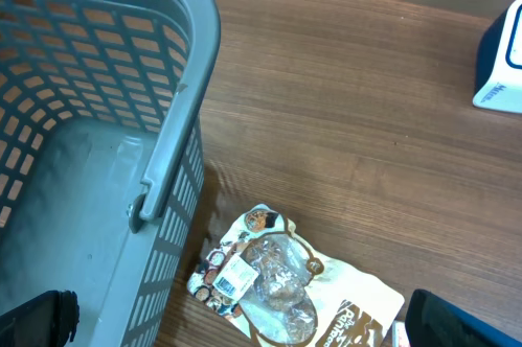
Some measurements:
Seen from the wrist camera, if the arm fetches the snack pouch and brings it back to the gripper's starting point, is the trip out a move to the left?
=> no
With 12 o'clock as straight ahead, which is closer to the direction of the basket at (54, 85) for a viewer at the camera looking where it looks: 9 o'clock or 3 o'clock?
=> 9 o'clock
